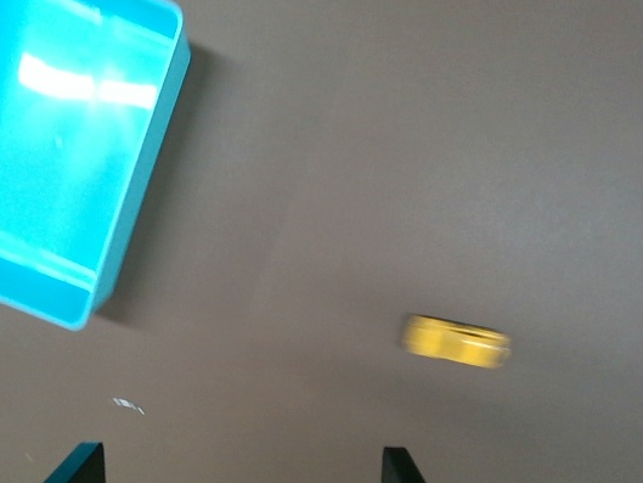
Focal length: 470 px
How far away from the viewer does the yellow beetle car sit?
22.6 inches
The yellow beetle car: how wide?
1.8 inches
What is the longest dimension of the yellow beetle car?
5.3 inches
